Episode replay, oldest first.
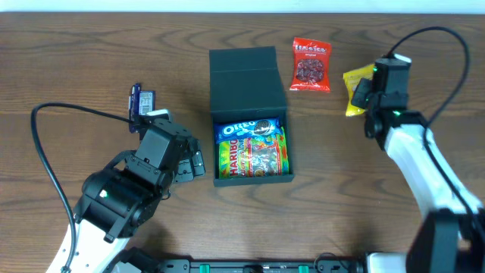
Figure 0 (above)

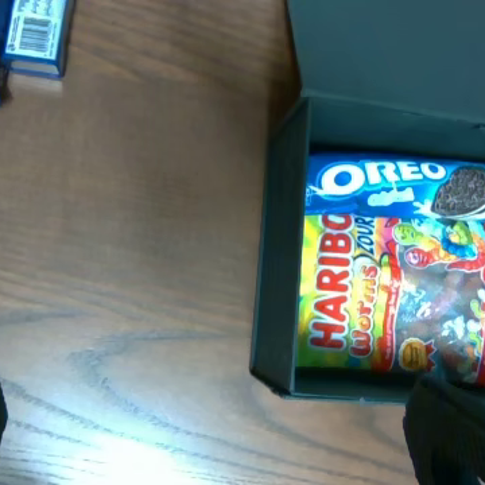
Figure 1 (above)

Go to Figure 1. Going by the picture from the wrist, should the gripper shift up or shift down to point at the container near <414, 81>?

Up

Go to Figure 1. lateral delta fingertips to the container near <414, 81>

Right: 143 mm

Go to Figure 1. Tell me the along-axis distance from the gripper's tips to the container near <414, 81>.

239 mm

